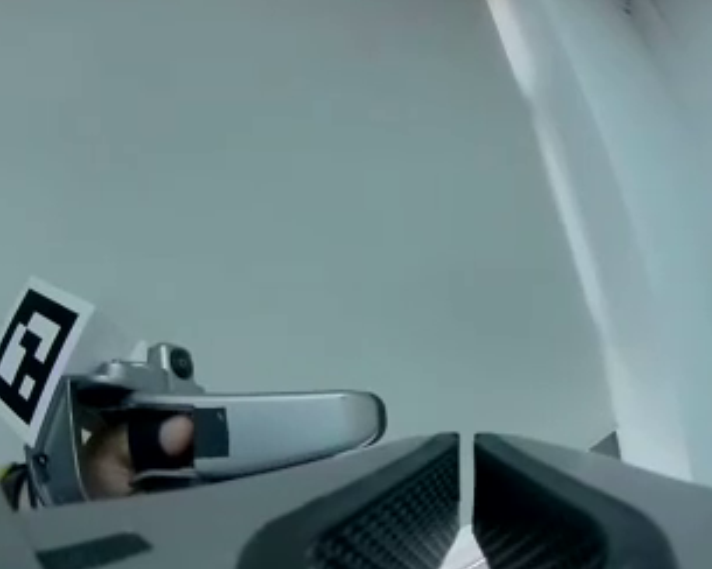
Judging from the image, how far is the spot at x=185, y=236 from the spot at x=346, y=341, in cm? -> about 35.8 cm
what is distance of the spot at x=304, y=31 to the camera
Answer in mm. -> about 845 mm
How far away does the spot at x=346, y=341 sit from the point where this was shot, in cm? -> about 69.7 cm
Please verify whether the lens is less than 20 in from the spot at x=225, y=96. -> no
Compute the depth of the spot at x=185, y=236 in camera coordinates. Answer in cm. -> about 66.6 cm
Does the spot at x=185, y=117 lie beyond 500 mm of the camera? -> yes
